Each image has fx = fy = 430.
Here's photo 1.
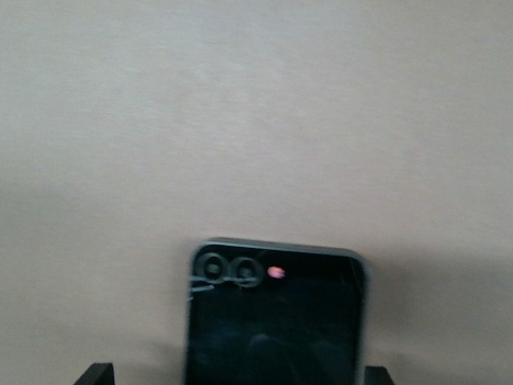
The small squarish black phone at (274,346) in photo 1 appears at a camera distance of 17 cm.
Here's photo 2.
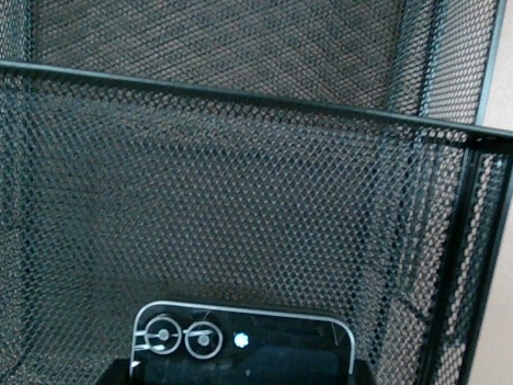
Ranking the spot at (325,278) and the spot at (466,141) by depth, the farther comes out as the spot at (325,278).
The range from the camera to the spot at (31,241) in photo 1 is 19 cm.
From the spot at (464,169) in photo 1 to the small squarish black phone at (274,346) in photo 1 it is 10 cm.
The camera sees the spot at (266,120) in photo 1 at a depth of 18 cm.
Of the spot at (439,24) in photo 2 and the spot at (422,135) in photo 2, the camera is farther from the spot at (439,24) in photo 2.
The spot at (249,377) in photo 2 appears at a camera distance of 14 cm.
